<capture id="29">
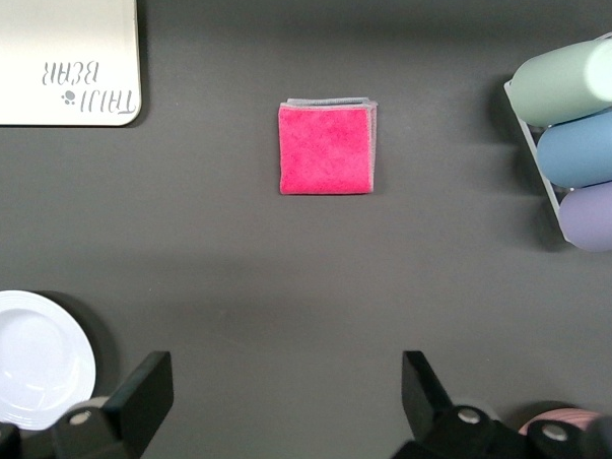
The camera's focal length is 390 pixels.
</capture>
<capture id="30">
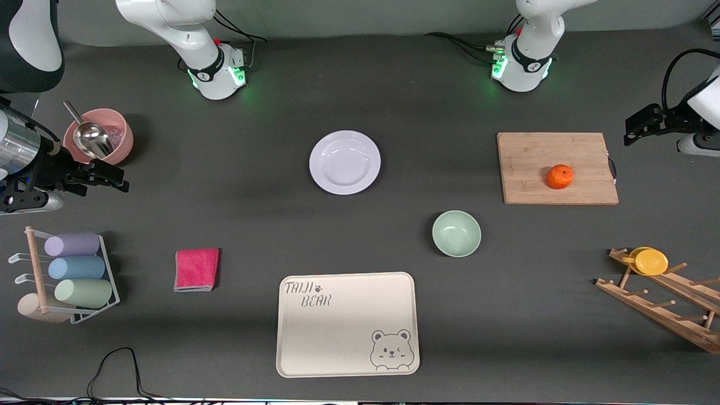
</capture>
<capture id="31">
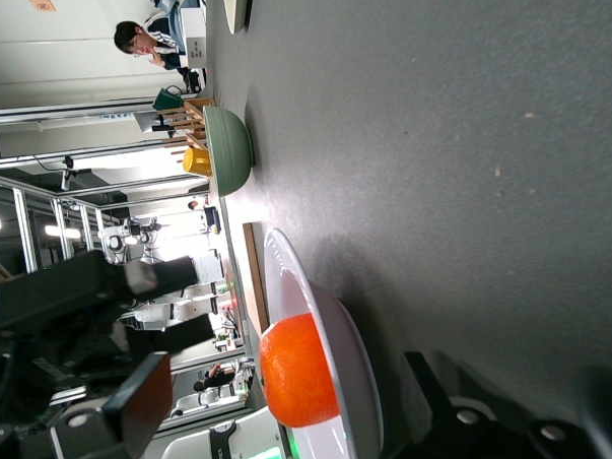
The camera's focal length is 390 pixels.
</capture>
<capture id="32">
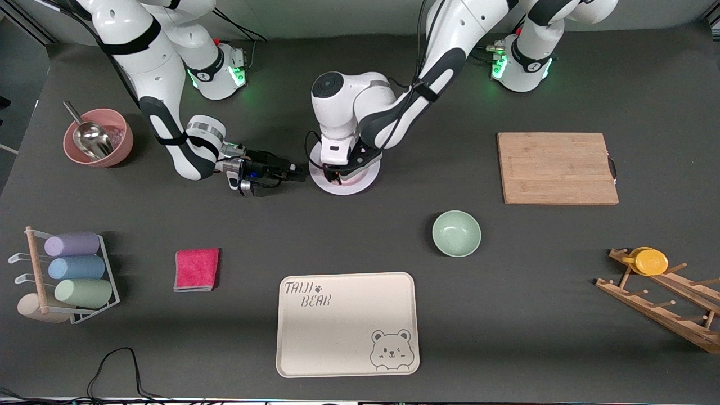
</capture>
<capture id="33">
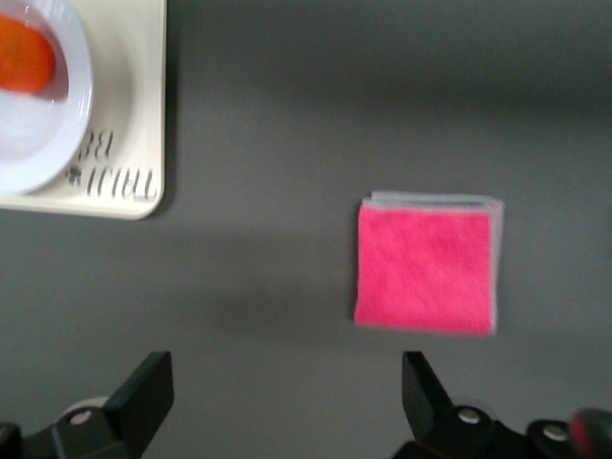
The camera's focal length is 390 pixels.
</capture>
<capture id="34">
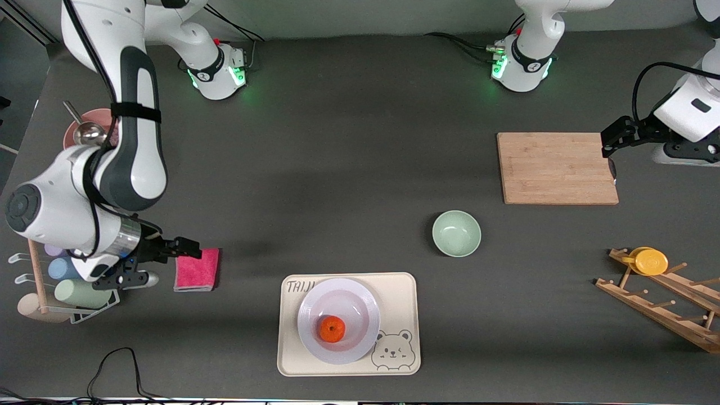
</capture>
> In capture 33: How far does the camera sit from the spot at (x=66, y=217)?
42.0 cm
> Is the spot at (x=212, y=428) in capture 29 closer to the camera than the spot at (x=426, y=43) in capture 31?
nope
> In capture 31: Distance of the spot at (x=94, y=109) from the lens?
140.1 cm
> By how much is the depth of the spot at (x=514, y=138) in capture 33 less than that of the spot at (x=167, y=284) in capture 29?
23.7 cm
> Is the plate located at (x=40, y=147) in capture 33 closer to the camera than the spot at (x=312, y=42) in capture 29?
yep
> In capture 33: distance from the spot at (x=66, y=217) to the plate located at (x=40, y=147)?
7.8 cm
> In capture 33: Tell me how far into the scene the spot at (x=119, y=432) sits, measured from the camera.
11.2 cm
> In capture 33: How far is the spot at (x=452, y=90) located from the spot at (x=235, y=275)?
26.3 cm
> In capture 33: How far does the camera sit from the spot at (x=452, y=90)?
33.6 cm
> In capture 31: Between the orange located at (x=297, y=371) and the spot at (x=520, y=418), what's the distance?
12.1 cm
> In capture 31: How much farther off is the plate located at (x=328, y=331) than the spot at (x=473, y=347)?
5.2 cm
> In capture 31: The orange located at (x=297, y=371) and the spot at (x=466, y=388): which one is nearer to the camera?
the spot at (x=466, y=388)
